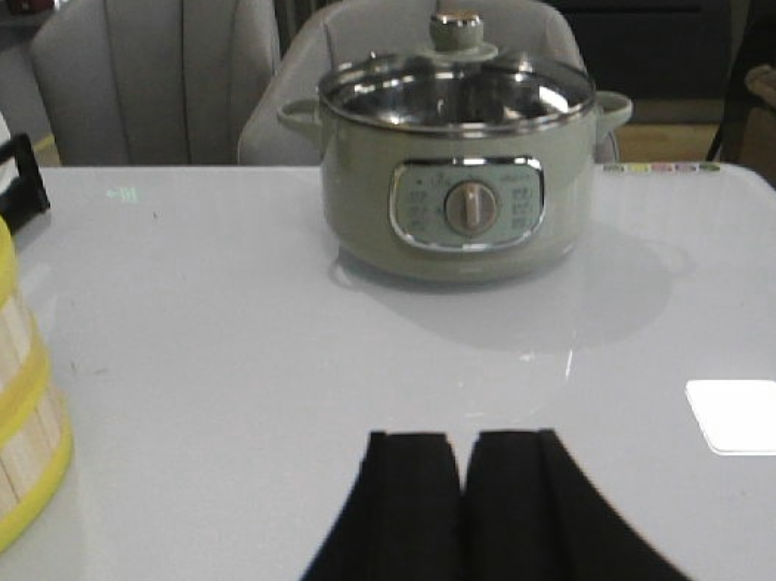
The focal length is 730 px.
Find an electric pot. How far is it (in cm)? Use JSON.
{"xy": [457, 144], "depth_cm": 53.4}
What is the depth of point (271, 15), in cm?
135.1
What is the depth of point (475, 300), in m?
0.597
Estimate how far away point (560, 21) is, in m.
0.961
